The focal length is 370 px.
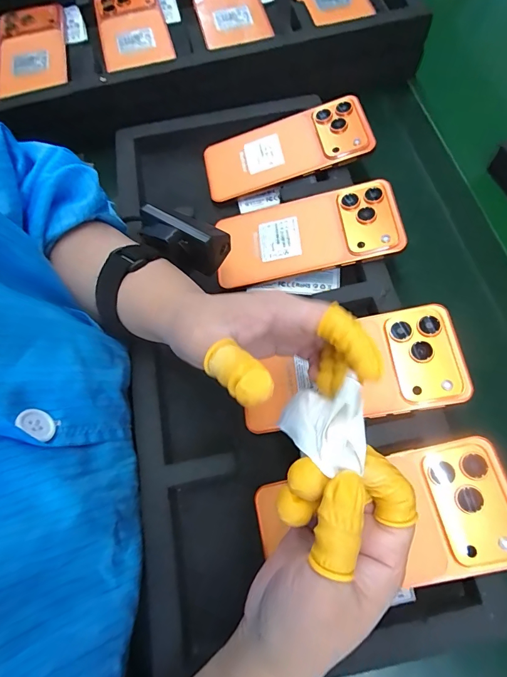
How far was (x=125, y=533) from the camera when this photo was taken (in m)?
0.226

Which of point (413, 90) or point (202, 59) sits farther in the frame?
point (413, 90)

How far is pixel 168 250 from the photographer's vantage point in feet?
0.903

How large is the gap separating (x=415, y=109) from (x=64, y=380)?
46.7 centimetres

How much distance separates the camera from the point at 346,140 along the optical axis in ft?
1.168

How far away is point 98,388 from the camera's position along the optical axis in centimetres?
24.8

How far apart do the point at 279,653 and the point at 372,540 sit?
2.38 inches

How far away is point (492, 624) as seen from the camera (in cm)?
21.7

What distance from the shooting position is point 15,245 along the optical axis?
228 mm

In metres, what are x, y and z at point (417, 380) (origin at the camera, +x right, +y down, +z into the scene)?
(0.117, 0.030, 0.263)

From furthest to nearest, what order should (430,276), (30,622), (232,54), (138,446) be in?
(232,54), (430,276), (138,446), (30,622)

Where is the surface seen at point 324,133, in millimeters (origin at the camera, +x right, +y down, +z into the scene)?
(70, -201, 367)

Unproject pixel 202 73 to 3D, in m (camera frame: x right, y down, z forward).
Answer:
(-0.053, -0.276, 0.396)

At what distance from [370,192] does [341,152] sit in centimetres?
5.7

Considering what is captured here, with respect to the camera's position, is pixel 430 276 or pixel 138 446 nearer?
pixel 138 446

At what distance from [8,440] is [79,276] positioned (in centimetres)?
12.8

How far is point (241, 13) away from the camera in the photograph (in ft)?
1.406

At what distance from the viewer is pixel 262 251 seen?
13.31 inches

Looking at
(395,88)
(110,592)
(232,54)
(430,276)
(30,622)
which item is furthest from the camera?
(395,88)

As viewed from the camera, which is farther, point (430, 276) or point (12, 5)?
point (12, 5)

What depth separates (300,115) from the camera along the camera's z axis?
381 mm

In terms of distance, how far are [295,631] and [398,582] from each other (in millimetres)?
50

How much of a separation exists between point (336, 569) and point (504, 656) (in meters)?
0.188
